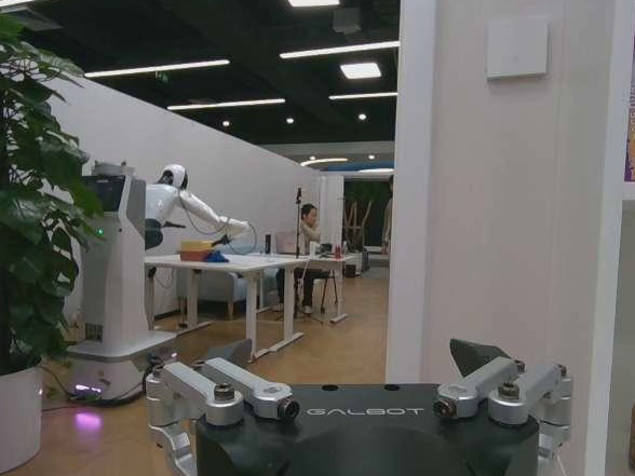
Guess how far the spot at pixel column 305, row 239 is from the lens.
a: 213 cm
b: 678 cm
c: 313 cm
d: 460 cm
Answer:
d
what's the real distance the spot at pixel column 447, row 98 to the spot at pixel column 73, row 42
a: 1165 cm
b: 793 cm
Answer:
b
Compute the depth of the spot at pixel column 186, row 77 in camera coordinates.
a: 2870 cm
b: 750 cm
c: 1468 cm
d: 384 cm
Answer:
b
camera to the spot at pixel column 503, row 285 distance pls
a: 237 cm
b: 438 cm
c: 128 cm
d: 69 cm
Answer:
d
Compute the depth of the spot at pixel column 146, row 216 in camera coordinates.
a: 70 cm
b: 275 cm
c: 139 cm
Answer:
b
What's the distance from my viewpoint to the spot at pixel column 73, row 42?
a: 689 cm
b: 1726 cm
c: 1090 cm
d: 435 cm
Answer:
a
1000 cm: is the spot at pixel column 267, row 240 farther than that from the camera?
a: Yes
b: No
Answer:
b
